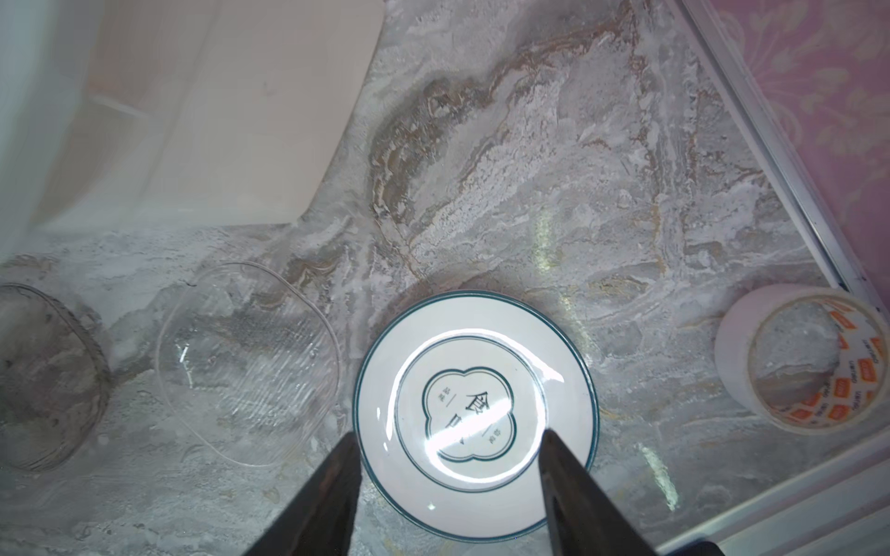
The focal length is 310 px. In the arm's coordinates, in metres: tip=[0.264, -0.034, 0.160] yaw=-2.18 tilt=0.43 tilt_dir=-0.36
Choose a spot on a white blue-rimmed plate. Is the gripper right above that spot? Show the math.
White blue-rimmed plate: at (474, 375)
Spot straight below the gripper: (465, 331)
Offset right in the image ~ 0.008 m
Offset up in the image ~ -0.034 m
Image right, in the arm's axes = (cos(yaw), sin(yaw)) = (cos(-2.18), sin(-2.18)) = (-0.572, -0.820)
Image up, in the arm's axes = (-sin(yaw), cos(yaw)) = (0.820, -0.572)
Move = offset right * image right + offset up * image up = 0.008 * (-0.572, -0.820) + (-0.034) * (0.820, -0.572) = (-0.032, 0.013) m
Target = tip + move = (0.264, -0.034) + (-0.032, 0.013) = (0.232, -0.021) m
Length of the move = sqrt((-0.032)**2 + 0.013**2) = 0.035 m
Lined up (within 0.02 m)? 0.035 >= 0.02, so no
